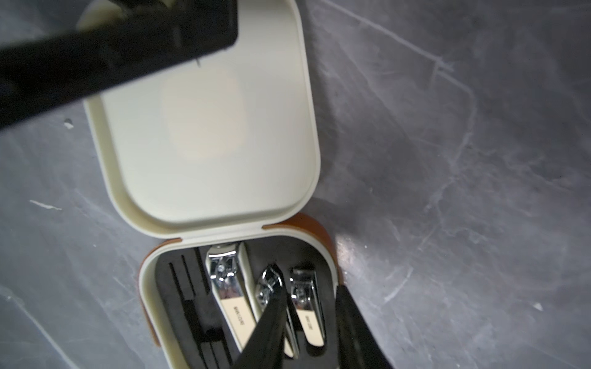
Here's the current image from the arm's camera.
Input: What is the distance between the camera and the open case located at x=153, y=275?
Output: Close to 11.6cm.
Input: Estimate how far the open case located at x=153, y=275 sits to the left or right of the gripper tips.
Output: Roughly 8.2cm to the left.
